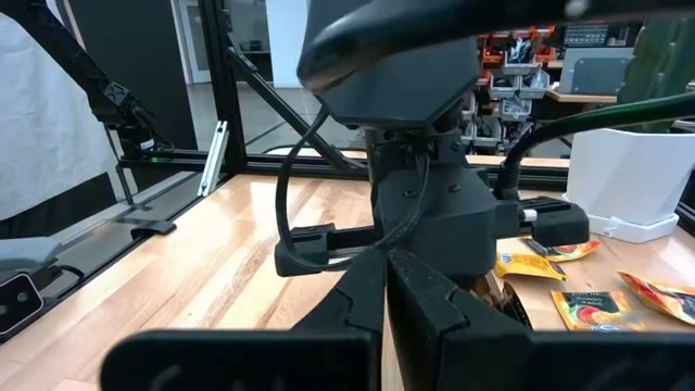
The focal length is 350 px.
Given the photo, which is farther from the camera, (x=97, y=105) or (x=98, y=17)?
(x=98, y=17)

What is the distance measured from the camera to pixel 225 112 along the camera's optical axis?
66.1 cm

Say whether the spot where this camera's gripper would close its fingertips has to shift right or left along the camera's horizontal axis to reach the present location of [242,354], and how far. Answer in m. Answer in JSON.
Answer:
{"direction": "left", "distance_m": 0.021}

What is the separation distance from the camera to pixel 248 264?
42.7 cm

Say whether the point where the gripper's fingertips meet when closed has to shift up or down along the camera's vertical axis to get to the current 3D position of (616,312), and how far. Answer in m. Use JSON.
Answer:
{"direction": "down", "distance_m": 0.090}

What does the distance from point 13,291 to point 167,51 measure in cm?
285.0

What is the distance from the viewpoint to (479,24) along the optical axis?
0.066 m

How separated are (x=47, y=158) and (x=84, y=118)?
0.337 meters

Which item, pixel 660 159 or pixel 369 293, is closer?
pixel 369 293

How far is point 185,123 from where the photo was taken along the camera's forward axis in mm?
2935

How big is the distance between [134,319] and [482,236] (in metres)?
0.348

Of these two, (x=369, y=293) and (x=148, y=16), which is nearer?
(x=369, y=293)

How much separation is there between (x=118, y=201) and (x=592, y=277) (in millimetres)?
2737

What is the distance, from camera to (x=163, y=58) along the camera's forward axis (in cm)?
261.5

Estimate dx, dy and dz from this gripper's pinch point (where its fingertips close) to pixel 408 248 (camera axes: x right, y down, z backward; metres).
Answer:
(0.015, 0.003, -0.042)

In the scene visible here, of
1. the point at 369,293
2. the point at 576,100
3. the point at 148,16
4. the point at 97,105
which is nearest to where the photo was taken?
the point at 369,293

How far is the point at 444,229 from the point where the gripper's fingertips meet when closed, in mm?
50

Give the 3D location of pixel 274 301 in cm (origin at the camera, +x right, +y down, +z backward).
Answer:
(-7.8, 10.8, -36.4)

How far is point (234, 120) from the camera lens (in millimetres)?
669

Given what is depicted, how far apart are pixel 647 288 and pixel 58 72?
267.5cm

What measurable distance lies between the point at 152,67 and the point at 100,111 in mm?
2242

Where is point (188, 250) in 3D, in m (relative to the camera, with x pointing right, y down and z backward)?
(-0.212, 0.069, -0.458)

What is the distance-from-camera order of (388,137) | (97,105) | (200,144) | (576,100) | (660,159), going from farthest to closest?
(200,144) > (576,100) > (97,105) > (660,159) > (388,137)

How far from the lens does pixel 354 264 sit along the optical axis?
0.290ft

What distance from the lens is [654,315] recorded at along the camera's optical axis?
0.329 m

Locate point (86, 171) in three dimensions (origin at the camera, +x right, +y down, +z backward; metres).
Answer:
(-1.632, -0.166, -2.141)

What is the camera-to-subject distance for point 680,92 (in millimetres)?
399
